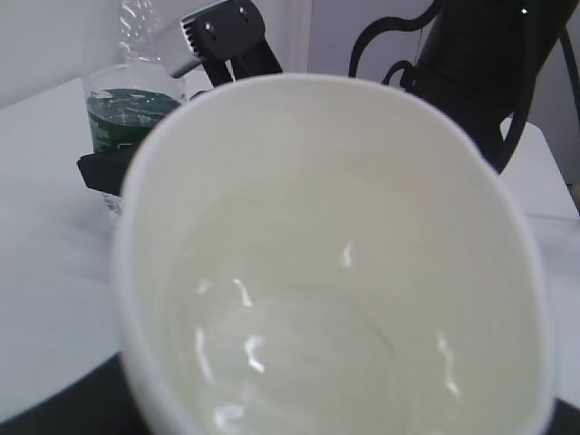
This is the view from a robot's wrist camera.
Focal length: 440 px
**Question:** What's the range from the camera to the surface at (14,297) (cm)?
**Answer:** 27.7

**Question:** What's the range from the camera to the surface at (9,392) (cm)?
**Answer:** 22.3

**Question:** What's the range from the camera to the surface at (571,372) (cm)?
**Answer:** 25.2

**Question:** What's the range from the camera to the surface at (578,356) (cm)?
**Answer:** 26.1

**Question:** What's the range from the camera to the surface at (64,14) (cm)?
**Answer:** 57.5

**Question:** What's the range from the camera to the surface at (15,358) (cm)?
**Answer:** 24.0

